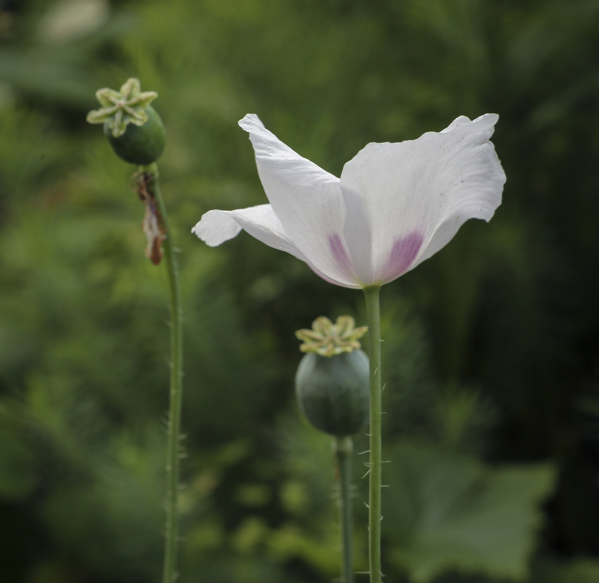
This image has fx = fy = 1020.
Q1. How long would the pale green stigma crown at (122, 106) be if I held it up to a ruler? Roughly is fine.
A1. approx. 0.02 meters

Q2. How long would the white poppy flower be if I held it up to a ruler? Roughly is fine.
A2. approx. 0.09 meters

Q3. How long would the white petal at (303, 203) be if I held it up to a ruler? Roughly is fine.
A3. approx. 0.06 meters

